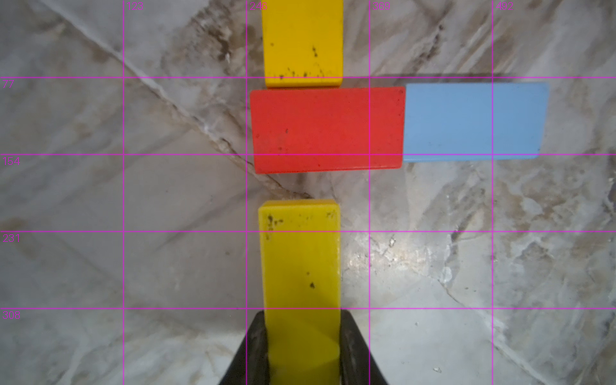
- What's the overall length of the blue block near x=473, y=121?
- 6.0 centimetres.
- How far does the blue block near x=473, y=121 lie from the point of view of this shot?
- 8.7 centimetres.
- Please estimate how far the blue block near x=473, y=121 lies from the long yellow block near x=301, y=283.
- 9.1 centimetres.
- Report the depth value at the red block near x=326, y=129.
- 8.4 centimetres.
